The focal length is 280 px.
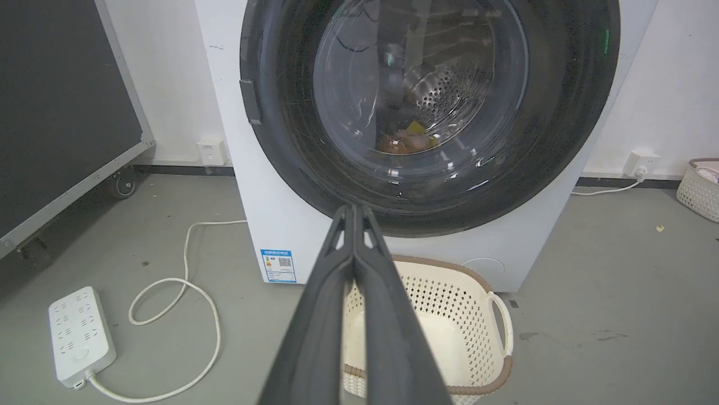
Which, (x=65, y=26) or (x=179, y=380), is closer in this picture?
(x=179, y=380)

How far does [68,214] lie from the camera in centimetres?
94.2

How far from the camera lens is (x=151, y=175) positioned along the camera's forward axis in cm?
116.0

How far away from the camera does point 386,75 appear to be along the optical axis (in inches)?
16.53

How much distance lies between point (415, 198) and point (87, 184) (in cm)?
99.0

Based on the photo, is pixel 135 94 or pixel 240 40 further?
pixel 135 94

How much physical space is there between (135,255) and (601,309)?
125.1 centimetres

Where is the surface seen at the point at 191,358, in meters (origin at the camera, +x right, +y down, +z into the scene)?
(-0.340, 0.331, 0.544)

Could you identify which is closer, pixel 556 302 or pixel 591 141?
pixel 591 141

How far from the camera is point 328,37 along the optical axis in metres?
0.379

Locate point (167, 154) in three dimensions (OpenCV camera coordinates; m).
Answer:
(-0.792, -0.174, 1.119)

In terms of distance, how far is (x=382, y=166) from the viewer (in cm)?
49.7

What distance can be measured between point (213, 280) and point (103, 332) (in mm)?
235

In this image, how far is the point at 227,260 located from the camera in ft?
2.499

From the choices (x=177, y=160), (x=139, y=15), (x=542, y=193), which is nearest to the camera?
(x=542, y=193)

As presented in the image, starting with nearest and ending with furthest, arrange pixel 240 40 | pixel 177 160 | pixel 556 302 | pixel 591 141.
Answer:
pixel 240 40
pixel 591 141
pixel 556 302
pixel 177 160

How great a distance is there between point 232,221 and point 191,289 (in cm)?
26.7

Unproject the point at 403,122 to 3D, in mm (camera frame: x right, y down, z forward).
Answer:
(75, -123, 460)

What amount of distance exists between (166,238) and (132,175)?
0.408m

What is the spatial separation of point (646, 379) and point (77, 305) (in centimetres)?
124.5

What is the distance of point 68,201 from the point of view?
742 mm

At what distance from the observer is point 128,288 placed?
0.685 m

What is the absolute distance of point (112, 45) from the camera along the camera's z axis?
84.9 centimetres
